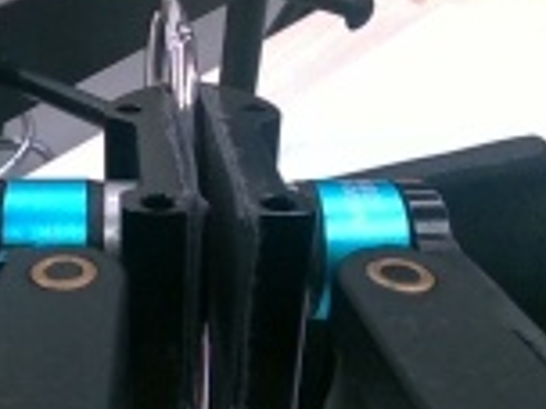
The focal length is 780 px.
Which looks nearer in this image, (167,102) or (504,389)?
(504,389)

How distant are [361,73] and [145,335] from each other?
435 mm

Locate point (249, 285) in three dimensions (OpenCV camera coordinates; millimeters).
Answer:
(-3, 8, 84)

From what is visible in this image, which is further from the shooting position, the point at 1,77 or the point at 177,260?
the point at 1,77

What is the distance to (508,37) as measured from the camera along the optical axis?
21.83 inches

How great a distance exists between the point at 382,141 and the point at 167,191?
37.3 cm

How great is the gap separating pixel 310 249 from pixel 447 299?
0.015 m

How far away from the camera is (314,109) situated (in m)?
0.470

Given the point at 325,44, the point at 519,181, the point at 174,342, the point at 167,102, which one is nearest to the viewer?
the point at 174,342

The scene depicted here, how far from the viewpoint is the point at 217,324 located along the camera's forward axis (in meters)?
0.093

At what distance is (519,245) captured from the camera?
1.003 ft

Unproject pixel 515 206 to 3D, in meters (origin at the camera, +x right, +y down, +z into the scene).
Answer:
(0.084, 0.000, 0.300)

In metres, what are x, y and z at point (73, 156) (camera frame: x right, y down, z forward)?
(-0.116, -0.028, 0.441)

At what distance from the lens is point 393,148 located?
449mm

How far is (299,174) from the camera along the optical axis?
0.423 metres

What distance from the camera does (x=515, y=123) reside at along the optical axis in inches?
18.76

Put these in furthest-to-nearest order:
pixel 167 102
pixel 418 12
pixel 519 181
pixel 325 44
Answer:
pixel 418 12 > pixel 325 44 > pixel 519 181 > pixel 167 102

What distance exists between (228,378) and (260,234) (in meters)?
0.020

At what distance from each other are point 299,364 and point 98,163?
0.358 metres

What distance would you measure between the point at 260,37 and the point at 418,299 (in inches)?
6.62

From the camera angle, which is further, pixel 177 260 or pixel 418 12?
pixel 418 12

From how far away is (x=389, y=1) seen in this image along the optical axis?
62.0 centimetres

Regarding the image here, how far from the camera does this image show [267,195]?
0.085 meters
